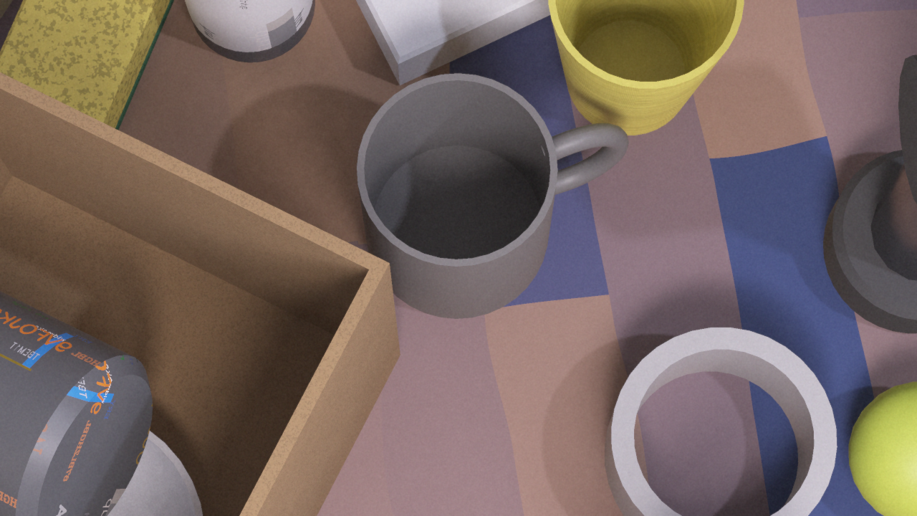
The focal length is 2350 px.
Prompt: Depth-wise, how much farther is the cup located at [640, 55] than the point at [272, 211]? (in cm)
Response: approx. 19.0 centimetres

Prompt: Let me know the depth of the mug located at [468, 190]. (in cm)
Response: approx. 106.4 centimetres

Prompt: Need depth of the point at [401, 300] from the camera. (in cm)
Response: approx. 105.5 centimetres

Prompt: Not the pixel distance, the real one: how far is the cup located at [640, 55] from the point at [829, 218]? (in cm)
Response: approx. 11.6 centimetres

Prompt: Give an estimate of the distance between the mug located at [468, 190] and the point at [401, 300]. (in cm)
Response: approx. 5.9 centimetres

Prompt: Next, the distance between the point at [180, 256] and the point at [201, 350]. (in cm)
Response: approx. 4.3 centimetres

